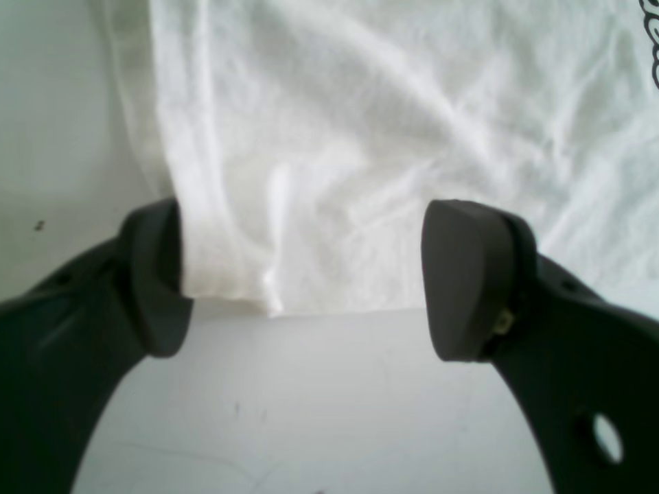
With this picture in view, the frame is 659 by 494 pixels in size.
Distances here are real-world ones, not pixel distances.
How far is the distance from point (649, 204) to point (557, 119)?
0.066 m

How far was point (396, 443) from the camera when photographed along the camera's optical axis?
126 mm

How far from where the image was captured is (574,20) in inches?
6.43

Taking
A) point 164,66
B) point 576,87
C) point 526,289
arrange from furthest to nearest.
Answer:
1. point 576,87
2. point 164,66
3. point 526,289

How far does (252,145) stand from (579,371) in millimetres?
102

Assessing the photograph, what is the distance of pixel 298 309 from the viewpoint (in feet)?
0.389

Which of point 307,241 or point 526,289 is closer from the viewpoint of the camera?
point 526,289

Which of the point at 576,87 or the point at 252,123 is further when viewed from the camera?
the point at 576,87

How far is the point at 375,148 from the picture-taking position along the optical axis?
135mm

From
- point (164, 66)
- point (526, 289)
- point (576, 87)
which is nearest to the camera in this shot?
point (526, 289)

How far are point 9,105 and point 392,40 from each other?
124 mm

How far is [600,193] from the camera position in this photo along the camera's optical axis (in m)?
0.167

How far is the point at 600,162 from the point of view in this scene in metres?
0.170

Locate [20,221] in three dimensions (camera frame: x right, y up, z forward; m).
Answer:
(-0.085, 0.007, 0.100)

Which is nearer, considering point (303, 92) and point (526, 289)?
point (526, 289)

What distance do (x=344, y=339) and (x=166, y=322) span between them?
58 mm

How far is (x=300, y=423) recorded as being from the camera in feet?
0.385

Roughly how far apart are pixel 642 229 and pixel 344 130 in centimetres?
15.2

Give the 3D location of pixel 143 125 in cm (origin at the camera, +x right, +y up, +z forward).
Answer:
(-5.5, 3.6, 10.9)

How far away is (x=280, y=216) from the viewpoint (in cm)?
11.8

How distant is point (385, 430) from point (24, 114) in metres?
0.145

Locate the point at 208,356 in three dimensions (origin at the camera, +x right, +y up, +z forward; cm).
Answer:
(-3.7, -3.3, 11.1)

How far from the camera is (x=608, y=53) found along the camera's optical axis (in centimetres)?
17.1
